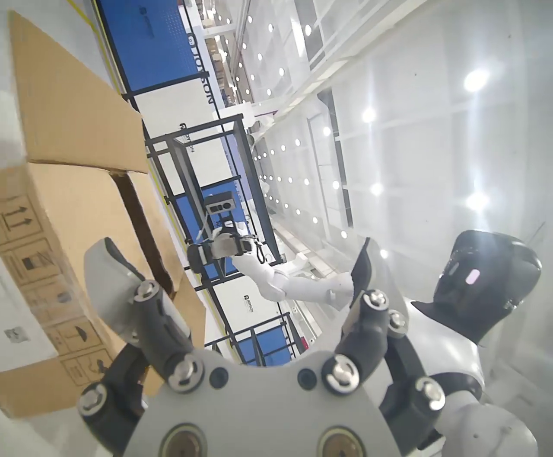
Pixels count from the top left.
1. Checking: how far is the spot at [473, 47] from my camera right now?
From the viewpoint of this photo, the spot at [473, 47] is 280 centimeters away.
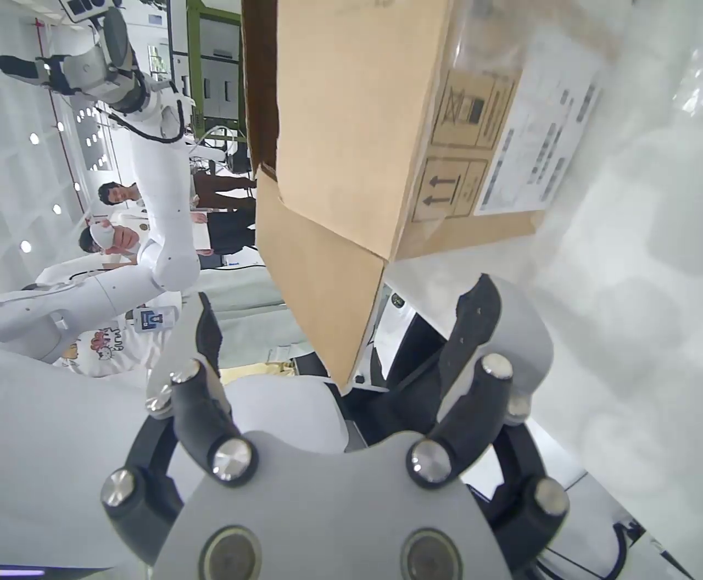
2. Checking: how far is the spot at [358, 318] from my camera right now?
From the viewpoint of this photo, the spot at [358, 318] is 18 centimeters away.
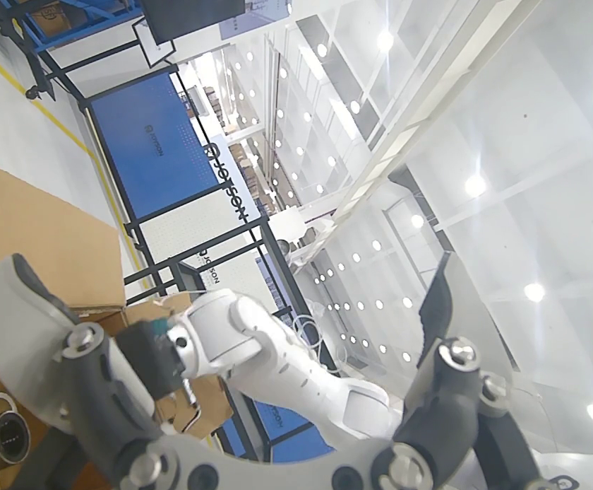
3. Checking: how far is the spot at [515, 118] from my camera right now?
From the viewpoint of this photo, the spot at [515, 118] is 442 centimeters away.
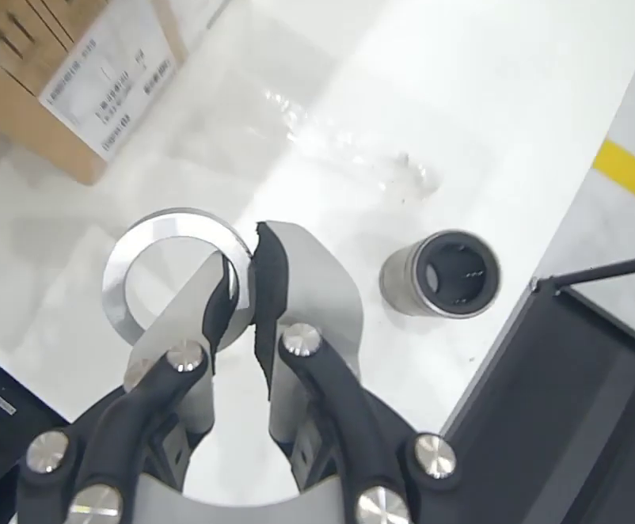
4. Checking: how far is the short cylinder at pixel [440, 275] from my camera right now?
From the viewpoint of this photo, the short cylinder at pixel [440, 275] is 27 centimeters away.
